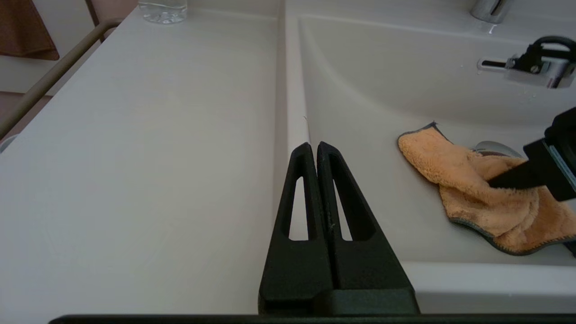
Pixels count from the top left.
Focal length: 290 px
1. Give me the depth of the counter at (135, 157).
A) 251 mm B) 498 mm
A
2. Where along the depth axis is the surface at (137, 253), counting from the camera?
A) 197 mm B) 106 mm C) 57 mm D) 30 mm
A
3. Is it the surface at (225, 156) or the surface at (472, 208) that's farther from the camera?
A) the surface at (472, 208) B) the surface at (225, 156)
A
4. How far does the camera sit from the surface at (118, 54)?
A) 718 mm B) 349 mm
B
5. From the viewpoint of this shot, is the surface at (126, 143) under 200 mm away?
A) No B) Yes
A
